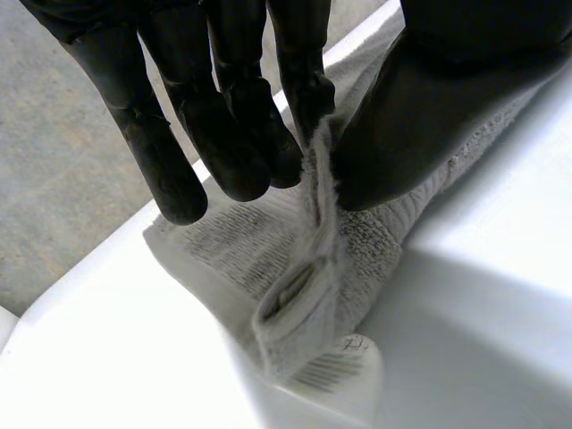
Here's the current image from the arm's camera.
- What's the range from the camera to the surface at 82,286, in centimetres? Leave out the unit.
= 47.6
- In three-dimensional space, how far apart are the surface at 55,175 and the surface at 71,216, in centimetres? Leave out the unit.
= 6.8
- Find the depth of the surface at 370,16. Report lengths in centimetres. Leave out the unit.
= 70.8
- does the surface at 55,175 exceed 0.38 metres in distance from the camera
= Yes.
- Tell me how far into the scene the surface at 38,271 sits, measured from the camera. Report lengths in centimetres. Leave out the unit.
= 55.5
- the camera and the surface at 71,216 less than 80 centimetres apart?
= Yes.
